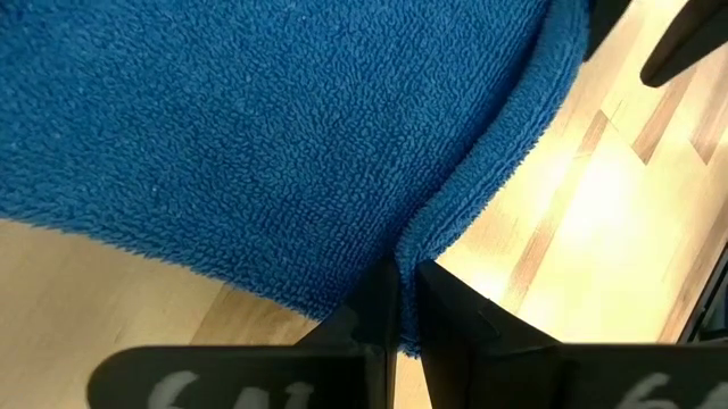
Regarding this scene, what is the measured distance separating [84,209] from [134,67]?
31 mm

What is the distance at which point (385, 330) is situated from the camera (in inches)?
2.49

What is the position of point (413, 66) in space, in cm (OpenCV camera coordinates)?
(1.3, -4.0, 10.3)

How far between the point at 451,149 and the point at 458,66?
0.080 feet

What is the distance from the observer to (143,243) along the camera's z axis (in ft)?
0.269

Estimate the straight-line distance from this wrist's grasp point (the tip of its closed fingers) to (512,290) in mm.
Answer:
58

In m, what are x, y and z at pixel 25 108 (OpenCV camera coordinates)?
(-0.065, -0.019, 0.070)

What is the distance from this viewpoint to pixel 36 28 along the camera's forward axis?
6.9 cm

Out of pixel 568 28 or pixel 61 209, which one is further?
pixel 568 28

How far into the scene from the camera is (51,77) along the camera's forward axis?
7.1cm

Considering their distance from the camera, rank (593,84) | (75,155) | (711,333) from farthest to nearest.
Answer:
1. (711,333)
2. (593,84)
3. (75,155)

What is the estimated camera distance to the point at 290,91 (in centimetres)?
9.0

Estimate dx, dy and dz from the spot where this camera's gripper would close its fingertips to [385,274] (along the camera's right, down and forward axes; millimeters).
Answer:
(-6, -3, -20)

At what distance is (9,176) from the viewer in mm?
70

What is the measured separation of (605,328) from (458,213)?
0.124m

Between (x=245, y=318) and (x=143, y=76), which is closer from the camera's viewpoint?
(x=143, y=76)

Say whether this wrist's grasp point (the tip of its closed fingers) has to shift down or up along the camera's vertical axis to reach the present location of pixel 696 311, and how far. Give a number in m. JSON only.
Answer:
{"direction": "down", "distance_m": 0.041}

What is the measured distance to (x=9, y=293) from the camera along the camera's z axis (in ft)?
0.256

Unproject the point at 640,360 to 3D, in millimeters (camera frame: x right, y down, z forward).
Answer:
(26, 15, 35)

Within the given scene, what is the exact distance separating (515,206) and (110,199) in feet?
0.402

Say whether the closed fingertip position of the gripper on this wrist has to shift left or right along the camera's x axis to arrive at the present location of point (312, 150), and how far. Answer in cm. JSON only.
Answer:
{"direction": "left", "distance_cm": 2.4}

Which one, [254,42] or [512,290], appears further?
[512,290]

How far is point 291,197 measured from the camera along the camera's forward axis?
0.310ft

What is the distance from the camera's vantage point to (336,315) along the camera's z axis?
6.9 centimetres

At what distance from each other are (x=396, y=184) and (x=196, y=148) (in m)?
0.052

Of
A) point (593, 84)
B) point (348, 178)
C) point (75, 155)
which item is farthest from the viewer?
point (593, 84)

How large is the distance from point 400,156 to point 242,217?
0.046 meters
